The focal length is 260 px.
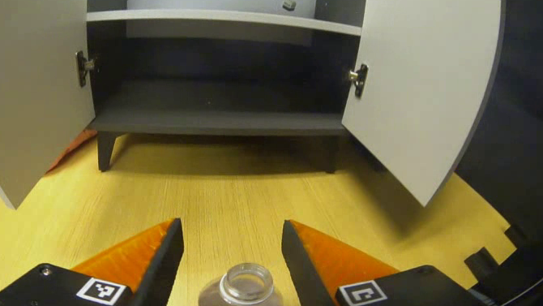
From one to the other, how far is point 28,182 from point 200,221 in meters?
0.25

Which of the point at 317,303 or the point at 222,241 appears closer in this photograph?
the point at 317,303

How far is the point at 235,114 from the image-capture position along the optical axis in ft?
1.39

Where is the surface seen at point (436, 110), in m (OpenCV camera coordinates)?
(0.187, -0.044, 0.246)

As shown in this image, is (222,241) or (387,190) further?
(387,190)

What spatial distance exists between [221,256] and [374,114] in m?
0.31

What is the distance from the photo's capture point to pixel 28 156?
7.33 inches

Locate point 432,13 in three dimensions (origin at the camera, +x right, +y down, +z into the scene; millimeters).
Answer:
(196, -169, 217)

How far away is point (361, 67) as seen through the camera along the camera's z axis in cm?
37.1

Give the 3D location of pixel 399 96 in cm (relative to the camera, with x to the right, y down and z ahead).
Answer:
(16.9, -7.6, 30.1)

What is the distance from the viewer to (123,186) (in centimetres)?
39.7

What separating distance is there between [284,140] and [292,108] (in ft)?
0.45

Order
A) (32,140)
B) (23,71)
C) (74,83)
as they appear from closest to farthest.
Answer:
(23,71) < (32,140) < (74,83)

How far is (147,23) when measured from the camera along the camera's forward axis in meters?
0.48

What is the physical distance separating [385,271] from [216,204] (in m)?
0.34

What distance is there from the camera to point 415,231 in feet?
1.27

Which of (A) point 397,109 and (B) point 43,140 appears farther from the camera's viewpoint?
(A) point 397,109

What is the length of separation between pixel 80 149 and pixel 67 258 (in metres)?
0.30

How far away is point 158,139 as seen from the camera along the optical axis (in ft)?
1.75

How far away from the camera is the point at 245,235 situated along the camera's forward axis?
14.15 inches

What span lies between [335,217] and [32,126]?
448 mm

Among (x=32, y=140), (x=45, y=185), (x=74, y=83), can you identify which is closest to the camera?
(x=32, y=140)

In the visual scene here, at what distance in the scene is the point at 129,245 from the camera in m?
0.11
